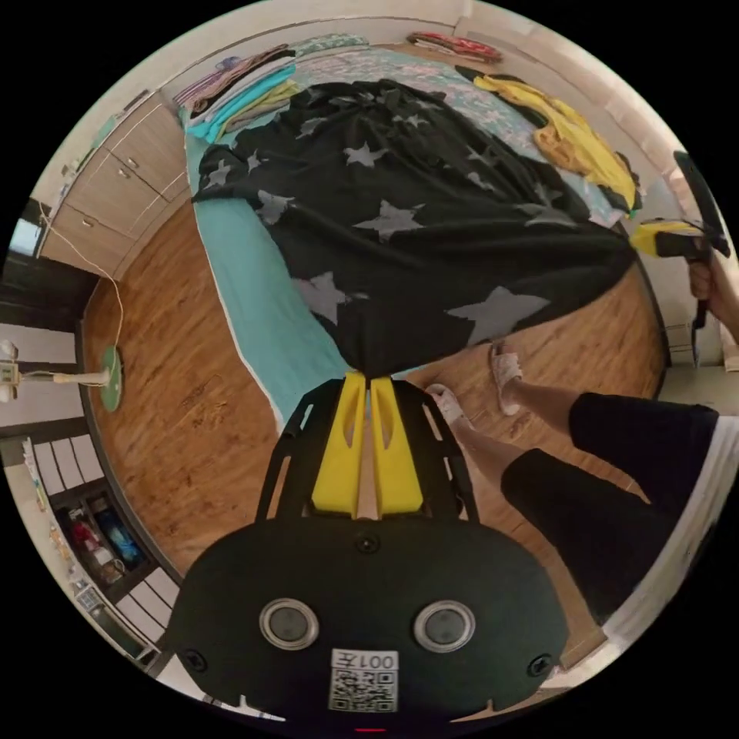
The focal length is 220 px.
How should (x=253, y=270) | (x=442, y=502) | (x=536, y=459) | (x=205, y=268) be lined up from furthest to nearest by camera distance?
(x=205, y=268) > (x=536, y=459) > (x=253, y=270) > (x=442, y=502)

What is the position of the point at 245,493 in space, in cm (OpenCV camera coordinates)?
(-59.3, 55.2, 82.5)

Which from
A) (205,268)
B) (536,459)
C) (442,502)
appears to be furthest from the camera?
(205,268)

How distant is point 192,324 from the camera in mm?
788

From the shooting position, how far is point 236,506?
82.6cm

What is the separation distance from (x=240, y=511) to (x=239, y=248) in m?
1.13

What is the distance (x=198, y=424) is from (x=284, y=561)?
112.0 centimetres

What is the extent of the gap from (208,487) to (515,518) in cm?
164.9

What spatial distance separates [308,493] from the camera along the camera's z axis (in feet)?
0.21

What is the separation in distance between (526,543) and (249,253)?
1825mm

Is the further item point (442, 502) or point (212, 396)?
point (212, 396)

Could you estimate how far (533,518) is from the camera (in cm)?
33.5

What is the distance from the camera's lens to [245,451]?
818 millimetres

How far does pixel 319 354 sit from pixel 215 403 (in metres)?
0.85

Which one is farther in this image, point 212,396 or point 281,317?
point 212,396

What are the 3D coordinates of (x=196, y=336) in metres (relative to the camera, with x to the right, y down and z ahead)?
(-0.799, -0.173, 0.791)

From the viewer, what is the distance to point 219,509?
82.3cm

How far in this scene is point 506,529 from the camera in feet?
2.93

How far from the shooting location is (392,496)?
0.06 meters

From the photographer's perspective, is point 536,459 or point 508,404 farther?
point 508,404

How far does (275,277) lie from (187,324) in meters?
0.91

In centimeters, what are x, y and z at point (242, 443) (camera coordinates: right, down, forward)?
(-55.9, 29.8, 81.7)

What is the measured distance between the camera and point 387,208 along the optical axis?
0.813ft
